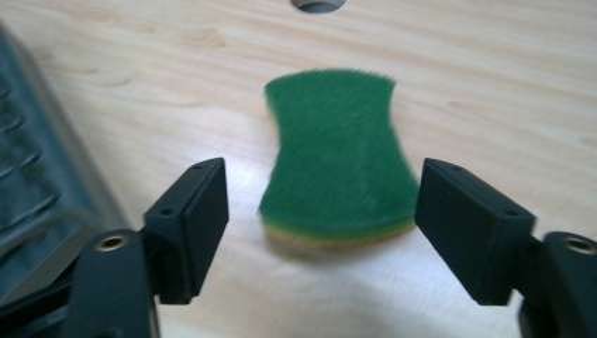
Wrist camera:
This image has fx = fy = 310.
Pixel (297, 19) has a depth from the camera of 26.2 centimetres.
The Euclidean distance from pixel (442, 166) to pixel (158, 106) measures 18.9 centimetres.
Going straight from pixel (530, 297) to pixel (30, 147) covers 19.4 centimetres.
